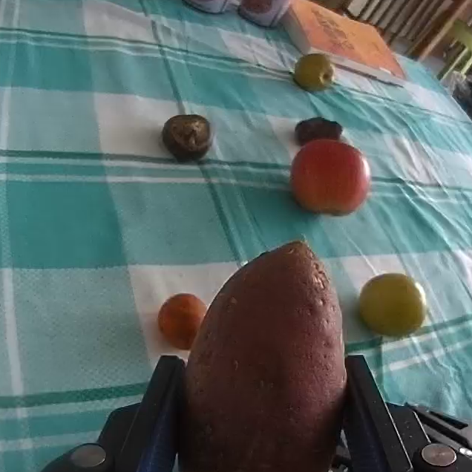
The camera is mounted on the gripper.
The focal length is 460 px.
A curtain drawn sideways across the camera's view hides the dark small fruit at [188, 139] sooner than the sweet potato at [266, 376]. Was it drawn from the right or left? Answer in JSON. Answer: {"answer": "left"}
In a camera coordinate system whose z axis points into the scene, would the dark small fruit at [188, 139] sit at a higher z than the sweet potato? Answer in JSON. Answer: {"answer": "yes"}
Measuring horizontal pixel position from the image's left edge, is the dark small fruit at [188, 139] nearer to that edge than the sweet potato? Answer in JSON. Answer: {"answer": "yes"}
If a level laser beam moves upward across the image from its bottom, which of the dark small fruit at [188, 139] or the sweet potato does it cross first? Answer in JSON. Answer: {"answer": "the sweet potato"}
Would the dark small fruit at [188, 139] need a longer hook than the sweet potato to pull it in to the camera? Answer in JSON. Answer: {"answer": "yes"}
